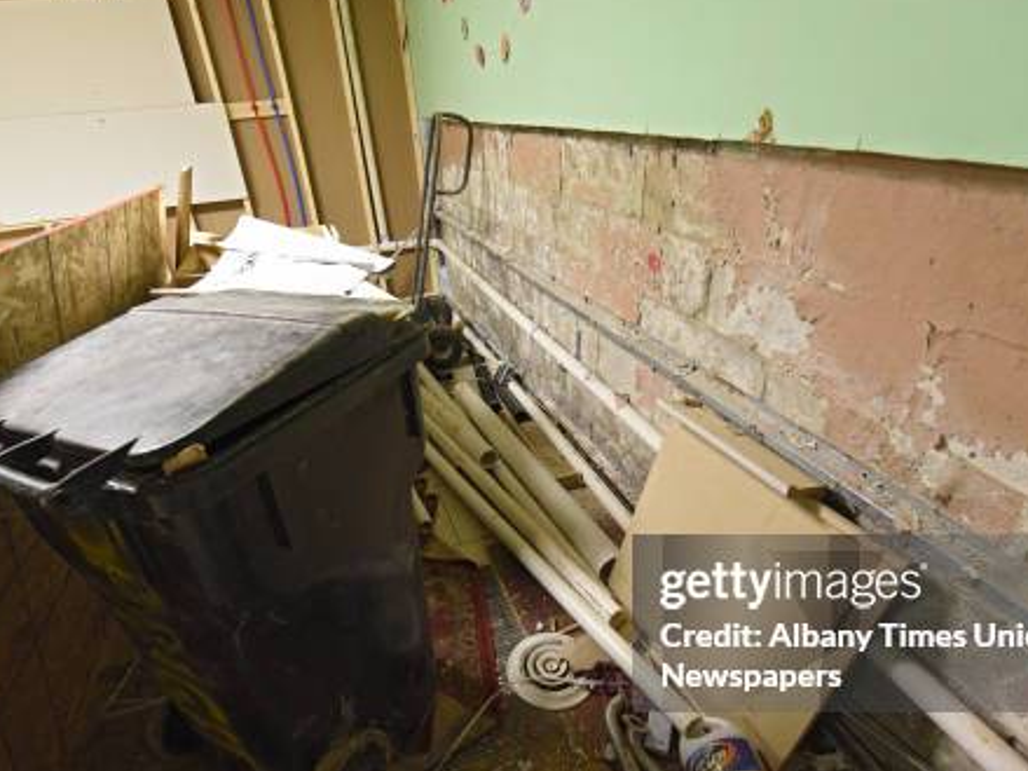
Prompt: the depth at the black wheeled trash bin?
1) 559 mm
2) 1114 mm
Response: 2

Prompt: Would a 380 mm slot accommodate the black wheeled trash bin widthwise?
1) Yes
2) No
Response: 2

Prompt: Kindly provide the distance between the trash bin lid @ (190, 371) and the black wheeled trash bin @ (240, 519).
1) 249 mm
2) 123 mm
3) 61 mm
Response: 1

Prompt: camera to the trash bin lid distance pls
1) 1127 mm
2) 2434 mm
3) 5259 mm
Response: 1

